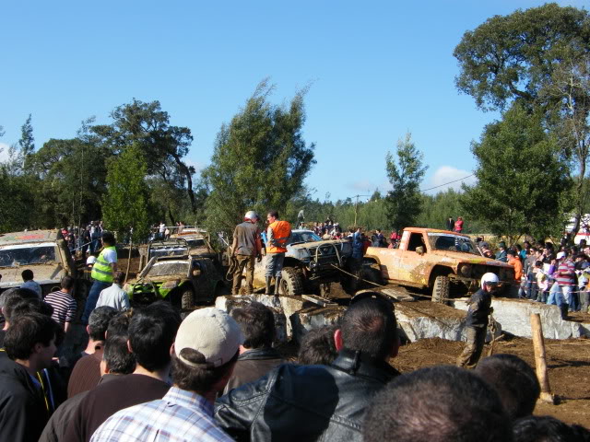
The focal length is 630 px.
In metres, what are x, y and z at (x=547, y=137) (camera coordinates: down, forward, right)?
(-3.73, 28.09, 11.26)

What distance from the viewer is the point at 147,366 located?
10.0 feet

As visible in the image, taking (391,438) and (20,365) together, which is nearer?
(391,438)

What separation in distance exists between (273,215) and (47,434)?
943cm

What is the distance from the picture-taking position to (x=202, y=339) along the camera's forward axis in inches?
97.0

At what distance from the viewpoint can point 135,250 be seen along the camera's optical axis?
111 ft

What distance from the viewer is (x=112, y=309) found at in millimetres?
4844

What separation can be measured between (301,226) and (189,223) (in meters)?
13.1

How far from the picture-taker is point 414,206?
33.4 metres

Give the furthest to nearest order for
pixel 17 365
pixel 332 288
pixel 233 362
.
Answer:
pixel 332 288, pixel 17 365, pixel 233 362

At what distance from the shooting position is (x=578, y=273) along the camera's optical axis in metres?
17.1

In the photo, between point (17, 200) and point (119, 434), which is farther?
point (17, 200)

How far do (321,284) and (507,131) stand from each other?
14599 mm

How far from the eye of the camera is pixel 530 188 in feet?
85.3

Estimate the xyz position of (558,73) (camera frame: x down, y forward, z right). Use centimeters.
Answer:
(-746, 3173, 1328)

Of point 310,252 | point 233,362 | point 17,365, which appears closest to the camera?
point 233,362

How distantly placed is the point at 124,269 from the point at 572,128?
22589mm

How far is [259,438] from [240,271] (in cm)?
1066

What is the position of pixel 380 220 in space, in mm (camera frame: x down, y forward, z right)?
(-37, 50594, 6858)

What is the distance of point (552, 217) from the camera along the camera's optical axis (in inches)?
1015

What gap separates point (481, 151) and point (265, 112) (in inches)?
469

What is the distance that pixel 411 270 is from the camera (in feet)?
51.9

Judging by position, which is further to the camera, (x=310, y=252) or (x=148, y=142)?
(x=148, y=142)
